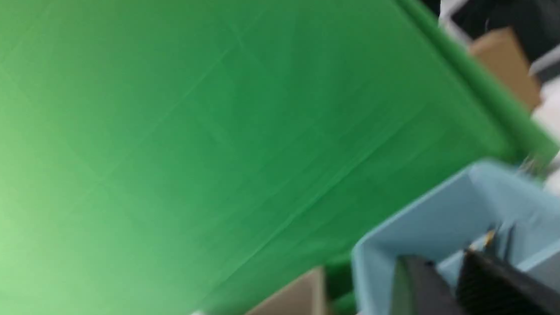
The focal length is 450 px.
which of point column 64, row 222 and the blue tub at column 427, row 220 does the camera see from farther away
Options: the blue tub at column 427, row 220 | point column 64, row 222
point column 64, row 222
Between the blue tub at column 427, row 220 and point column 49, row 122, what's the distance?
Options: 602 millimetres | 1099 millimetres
602 millimetres
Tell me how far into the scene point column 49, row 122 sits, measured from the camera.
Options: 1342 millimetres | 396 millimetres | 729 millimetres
729 millimetres
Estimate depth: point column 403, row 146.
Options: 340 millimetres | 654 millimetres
654 millimetres
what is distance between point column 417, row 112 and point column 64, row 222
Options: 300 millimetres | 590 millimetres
590 millimetres
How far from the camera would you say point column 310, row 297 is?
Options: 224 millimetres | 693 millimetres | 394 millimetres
693 millimetres
